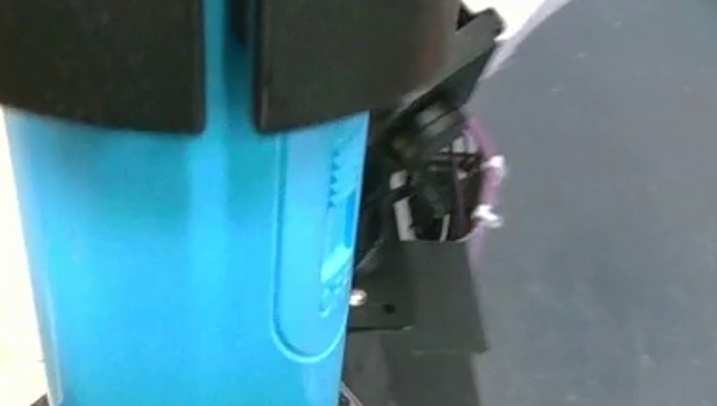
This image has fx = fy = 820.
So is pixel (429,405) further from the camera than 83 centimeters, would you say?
No.
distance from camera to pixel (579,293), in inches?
19.5
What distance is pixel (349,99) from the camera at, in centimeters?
6.6
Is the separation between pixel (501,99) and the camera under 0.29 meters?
No.
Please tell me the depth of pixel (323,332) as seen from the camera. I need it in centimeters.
8.4
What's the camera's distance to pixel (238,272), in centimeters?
7.2
